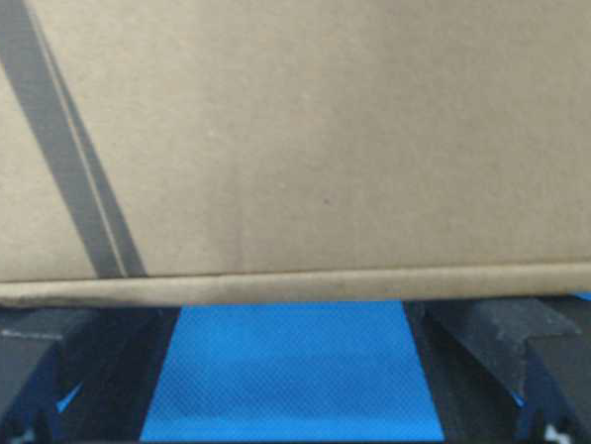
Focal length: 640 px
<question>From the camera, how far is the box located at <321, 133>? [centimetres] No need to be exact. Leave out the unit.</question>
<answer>9</answer>
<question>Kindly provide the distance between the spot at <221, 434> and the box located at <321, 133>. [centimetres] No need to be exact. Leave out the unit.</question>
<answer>13</answer>
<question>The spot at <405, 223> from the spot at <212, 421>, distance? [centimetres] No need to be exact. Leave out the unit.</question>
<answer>12</answer>
